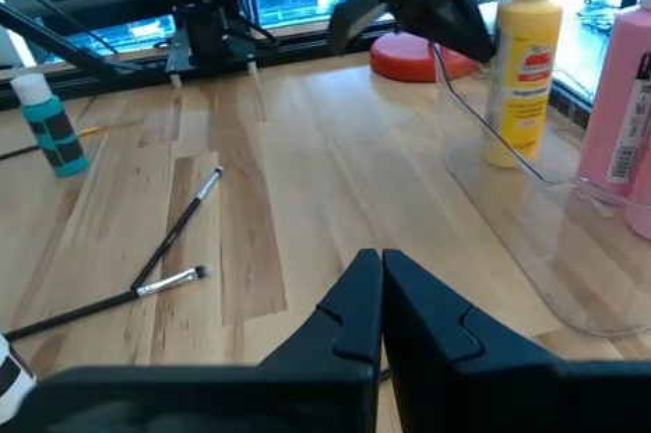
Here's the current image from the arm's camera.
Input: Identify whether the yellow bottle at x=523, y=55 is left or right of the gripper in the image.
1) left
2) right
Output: 2) right
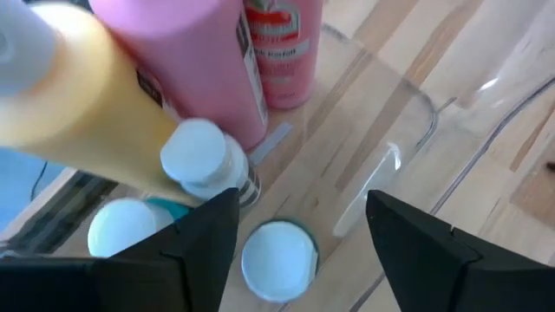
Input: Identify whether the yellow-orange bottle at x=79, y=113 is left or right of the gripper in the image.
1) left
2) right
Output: 1) left
